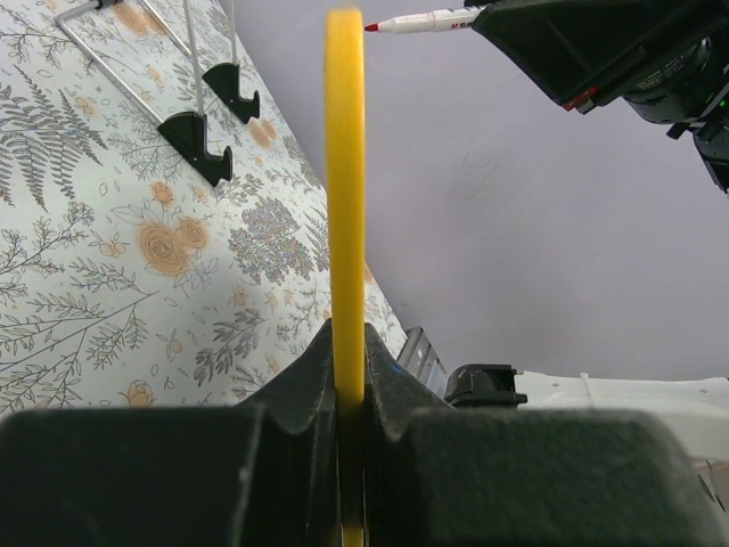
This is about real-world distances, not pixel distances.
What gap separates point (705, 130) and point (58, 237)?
0.444m

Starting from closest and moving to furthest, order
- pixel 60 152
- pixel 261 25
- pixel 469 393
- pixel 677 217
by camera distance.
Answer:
pixel 60 152 → pixel 469 393 → pixel 677 217 → pixel 261 25

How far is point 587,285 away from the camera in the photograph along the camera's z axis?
65.6 centimetres

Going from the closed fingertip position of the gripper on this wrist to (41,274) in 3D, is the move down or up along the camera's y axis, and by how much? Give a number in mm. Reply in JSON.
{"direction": "up", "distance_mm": 20}

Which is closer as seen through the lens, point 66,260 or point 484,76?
point 66,260

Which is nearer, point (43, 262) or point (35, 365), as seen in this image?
point (35, 365)

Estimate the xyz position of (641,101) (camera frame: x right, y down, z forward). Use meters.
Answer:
(0.197, -0.121, 0.304)

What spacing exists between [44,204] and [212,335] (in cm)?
13.7

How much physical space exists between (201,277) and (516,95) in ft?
1.620

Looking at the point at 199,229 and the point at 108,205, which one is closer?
the point at 108,205

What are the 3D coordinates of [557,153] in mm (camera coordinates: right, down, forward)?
(279, -172, 614)

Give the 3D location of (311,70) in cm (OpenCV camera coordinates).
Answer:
(-6.7, -31.7, 68.0)

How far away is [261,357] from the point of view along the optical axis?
375 mm

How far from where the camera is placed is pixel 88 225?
285mm

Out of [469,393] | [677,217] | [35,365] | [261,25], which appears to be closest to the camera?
[35,365]

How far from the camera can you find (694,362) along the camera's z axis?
0.646 m

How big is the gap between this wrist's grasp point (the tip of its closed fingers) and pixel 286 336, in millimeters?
278

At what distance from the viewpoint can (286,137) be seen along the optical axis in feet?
2.097

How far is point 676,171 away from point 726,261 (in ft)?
0.468

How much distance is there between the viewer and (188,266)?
1.139 ft

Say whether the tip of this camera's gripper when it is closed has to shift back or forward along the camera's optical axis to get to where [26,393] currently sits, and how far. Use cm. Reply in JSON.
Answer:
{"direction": "forward", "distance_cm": 6.3}

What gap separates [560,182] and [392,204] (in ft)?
0.798

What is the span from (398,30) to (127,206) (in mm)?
222

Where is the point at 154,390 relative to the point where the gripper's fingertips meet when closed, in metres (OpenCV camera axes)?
(-0.122, 0.051, 0.123)

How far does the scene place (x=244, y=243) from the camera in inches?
16.85

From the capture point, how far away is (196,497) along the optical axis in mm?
32

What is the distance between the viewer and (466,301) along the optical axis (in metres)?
0.715
